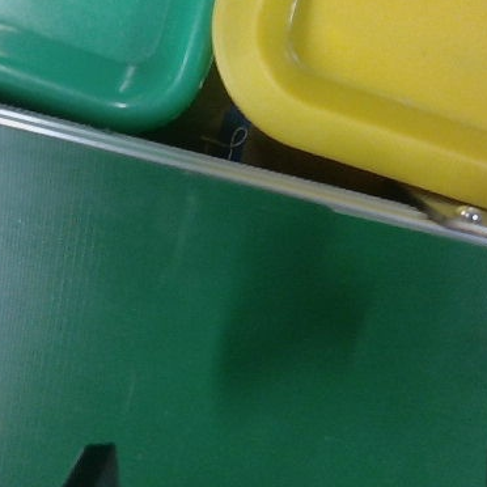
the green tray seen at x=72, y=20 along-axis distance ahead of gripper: 7.1 centimeters
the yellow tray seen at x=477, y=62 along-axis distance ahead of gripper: 7.1 centimeters
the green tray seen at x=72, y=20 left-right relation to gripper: left
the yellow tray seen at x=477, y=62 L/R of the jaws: right
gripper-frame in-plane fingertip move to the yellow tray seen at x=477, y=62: right by 6.8 centimeters, up by 11.3 centimeters
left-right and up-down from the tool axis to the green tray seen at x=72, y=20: left by 7.7 centimeters, up by 12.7 centimeters
